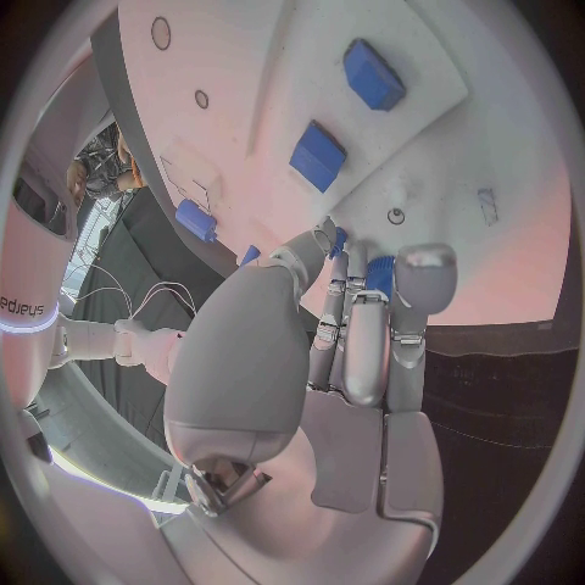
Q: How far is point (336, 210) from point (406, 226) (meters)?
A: 0.048 meters.
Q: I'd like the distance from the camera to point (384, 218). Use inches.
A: 3.6 inches.
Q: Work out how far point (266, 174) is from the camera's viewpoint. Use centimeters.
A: 11.3 centimeters.
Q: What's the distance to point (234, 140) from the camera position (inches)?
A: 3.7 inches.
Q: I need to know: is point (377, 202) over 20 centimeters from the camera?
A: No.
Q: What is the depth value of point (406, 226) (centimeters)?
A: 8.6 centimeters.
